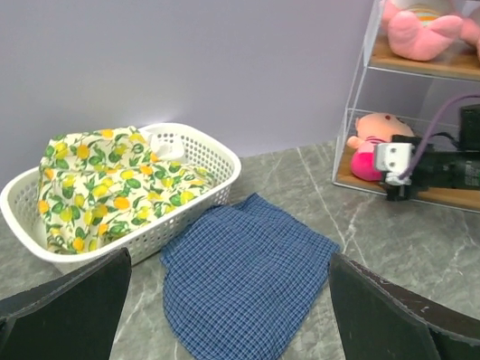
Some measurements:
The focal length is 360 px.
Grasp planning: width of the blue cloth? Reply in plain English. Looks like 21.5 cm.
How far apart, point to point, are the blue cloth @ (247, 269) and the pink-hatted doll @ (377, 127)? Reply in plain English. approx 43.2 cm
